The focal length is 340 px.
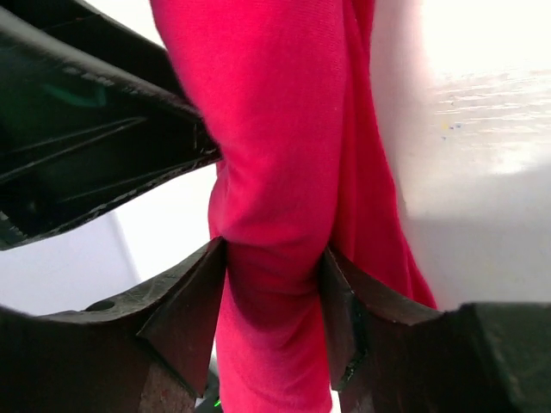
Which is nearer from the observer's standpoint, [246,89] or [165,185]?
[246,89]

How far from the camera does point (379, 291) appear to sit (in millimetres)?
88

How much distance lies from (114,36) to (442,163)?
0.147 metres

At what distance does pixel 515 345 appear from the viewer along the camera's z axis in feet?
0.103

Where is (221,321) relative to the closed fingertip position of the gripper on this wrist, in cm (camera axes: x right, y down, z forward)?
(-2.2, 3.4, 0.2)

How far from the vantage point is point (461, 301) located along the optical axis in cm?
11.9

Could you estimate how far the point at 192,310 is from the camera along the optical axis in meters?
0.098

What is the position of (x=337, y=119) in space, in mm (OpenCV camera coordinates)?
(17, -27, 105)

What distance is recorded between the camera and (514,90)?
0.281ft

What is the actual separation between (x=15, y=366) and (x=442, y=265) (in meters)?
0.119

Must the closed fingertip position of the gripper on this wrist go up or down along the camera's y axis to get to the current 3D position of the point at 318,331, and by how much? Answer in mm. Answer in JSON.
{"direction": "down", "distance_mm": 34}

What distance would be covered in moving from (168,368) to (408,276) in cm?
8.8

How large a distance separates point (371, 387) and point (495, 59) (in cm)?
8.5

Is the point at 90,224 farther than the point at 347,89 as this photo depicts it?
Yes

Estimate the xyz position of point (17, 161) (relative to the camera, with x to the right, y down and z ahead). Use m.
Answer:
(-0.083, -0.014, 0.105)

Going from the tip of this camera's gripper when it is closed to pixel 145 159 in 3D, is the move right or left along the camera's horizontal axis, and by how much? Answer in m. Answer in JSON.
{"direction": "left", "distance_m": 0.043}

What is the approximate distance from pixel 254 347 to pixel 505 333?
122 millimetres

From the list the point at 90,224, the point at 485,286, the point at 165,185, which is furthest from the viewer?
the point at 90,224

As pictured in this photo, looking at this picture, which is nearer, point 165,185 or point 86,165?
point 86,165

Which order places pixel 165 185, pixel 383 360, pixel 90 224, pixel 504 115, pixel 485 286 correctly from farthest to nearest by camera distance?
pixel 90 224, pixel 165 185, pixel 485 286, pixel 504 115, pixel 383 360

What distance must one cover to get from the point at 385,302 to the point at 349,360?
0.016 metres

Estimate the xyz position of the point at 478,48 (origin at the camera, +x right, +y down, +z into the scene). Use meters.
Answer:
(0.052, -0.041, 0.089)

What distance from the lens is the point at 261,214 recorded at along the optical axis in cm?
11.2

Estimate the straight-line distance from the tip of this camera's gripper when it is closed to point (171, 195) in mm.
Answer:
194

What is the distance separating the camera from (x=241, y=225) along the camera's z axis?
0.116m

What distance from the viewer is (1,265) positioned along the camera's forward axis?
481 millimetres

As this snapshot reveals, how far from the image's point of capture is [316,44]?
0.094m
